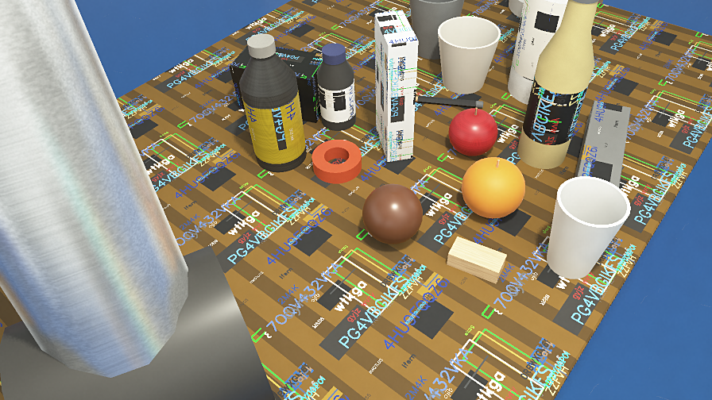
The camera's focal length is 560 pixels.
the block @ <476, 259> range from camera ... 58 cm
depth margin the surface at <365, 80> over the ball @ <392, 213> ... 27 cm
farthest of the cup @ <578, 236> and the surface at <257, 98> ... the surface at <257, 98>
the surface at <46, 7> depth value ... 22 cm
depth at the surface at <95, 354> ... 27 cm
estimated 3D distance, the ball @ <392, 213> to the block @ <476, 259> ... 10 cm
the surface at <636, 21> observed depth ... 93 cm
